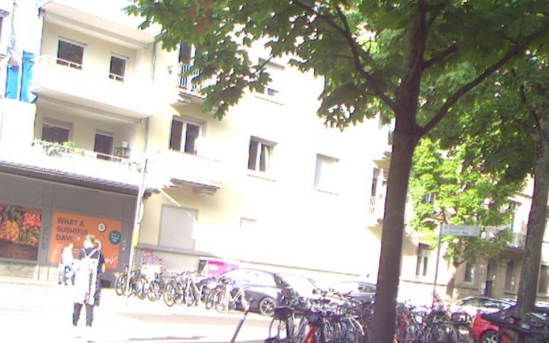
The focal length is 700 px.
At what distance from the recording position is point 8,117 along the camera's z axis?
77.2 feet

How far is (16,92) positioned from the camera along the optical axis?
23.8 m

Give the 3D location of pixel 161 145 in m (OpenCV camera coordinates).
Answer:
(-4.40, -0.92, 27.44)

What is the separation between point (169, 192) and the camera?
27583 millimetres

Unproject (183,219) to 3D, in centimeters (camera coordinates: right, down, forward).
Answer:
(-364, 185, 2799)

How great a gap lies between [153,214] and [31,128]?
563cm

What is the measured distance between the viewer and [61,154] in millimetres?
23645

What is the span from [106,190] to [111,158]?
3.90 metres

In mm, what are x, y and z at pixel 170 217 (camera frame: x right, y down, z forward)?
(-4100, 1751, 27569)

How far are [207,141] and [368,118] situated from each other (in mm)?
23659

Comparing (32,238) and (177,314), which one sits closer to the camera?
(177,314)

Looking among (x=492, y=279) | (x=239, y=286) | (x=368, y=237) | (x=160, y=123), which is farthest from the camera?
(x=492, y=279)

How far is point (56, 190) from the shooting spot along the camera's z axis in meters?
24.4

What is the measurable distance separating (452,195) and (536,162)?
49.9 ft

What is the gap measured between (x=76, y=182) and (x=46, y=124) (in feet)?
12.7

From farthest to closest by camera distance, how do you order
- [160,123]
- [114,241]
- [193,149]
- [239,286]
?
[193,149], [160,123], [114,241], [239,286]

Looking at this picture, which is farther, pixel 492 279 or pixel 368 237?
pixel 492 279

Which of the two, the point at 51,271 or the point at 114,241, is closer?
the point at 51,271

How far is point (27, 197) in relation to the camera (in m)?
23.7

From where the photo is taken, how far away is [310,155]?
3265cm

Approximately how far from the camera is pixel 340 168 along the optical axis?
111ft

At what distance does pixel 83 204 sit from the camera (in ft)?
82.0

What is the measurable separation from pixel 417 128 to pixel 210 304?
58.6 ft
